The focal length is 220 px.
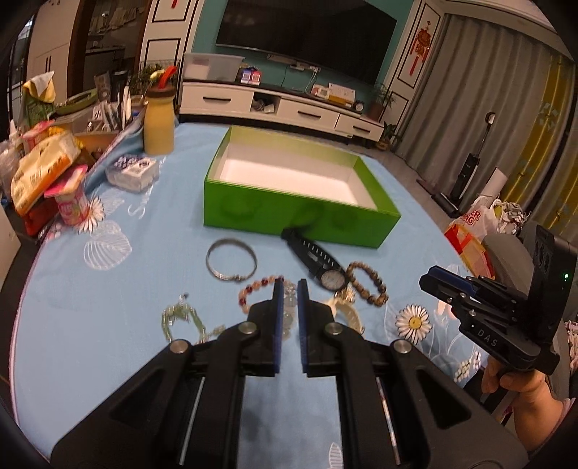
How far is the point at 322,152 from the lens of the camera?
1.429 ft

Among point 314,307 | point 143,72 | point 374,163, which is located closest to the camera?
point 314,307

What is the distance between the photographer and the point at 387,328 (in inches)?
9.50

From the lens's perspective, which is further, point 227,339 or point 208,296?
point 208,296

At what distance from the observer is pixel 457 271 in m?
0.372

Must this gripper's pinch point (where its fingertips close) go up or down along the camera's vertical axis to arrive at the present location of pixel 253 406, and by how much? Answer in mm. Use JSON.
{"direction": "down", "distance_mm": 121}

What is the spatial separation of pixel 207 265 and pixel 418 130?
2.934 metres

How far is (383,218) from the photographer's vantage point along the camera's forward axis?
0.300 meters

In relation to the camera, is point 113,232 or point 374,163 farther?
point 374,163

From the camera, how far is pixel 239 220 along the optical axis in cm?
28.3

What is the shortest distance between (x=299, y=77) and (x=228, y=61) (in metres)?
0.781

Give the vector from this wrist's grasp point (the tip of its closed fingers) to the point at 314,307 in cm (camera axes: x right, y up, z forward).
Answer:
(1.1, 0.0, -3.9)

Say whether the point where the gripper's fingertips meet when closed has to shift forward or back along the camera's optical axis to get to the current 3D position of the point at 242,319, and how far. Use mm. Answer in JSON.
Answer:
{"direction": "forward", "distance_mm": 78}

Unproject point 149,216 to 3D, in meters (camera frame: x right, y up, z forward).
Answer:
(-0.195, 0.017, 0.266)

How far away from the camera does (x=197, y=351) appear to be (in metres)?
0.066

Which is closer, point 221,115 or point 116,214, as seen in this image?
point 116,214

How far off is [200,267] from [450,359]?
0.367m

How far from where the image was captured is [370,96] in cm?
209.3

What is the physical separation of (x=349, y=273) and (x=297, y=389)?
0.547ft

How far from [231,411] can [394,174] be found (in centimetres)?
232.3

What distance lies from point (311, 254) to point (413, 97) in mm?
2994

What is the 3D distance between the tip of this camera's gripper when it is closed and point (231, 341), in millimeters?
67

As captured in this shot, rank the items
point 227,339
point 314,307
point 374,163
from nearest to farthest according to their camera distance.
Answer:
point 227,339
point 314,307
point 374,163

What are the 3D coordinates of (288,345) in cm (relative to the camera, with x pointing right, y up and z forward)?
(-0.1, -11.7, 20.0)

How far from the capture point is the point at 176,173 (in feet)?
1.163

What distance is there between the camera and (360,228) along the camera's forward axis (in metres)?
0.311

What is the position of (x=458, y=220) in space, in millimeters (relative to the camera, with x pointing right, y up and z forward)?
(1025, 46, 1053)
